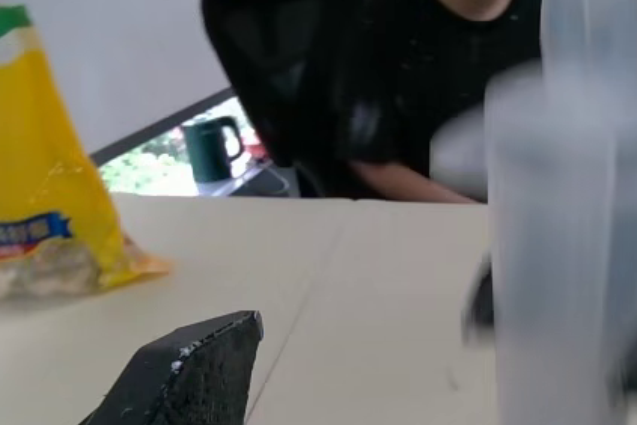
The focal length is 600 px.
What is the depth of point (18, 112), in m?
0.475
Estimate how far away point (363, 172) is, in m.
1.068
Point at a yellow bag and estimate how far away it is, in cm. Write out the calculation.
Position in the image: (23, 219)
Edge pixels: (29, 22), (47, 294)
Span in pixels = sqrt((47 - 29)^2 + (294 - 22)^2) = 273 px
Actual span: about 23.3 cm
Depth = focal length * actual span / span in pixels = 600 * 23.3 / 273 = 51.2 cm
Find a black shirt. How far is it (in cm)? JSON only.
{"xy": [420, 64], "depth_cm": 98.0}
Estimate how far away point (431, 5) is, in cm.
94.8
